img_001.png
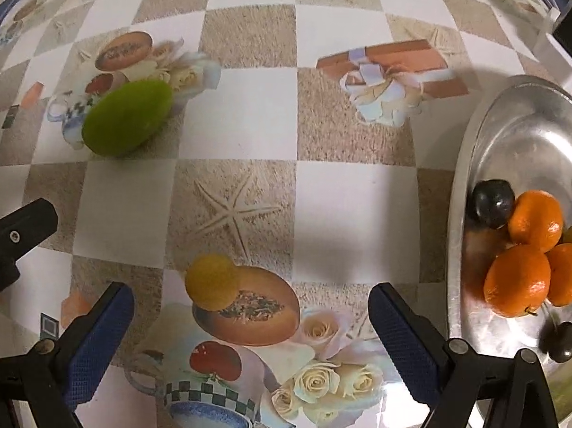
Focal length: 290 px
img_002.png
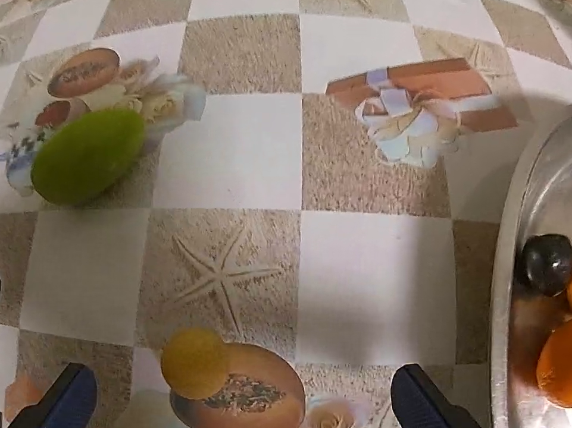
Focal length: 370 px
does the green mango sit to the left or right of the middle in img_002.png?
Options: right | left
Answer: left
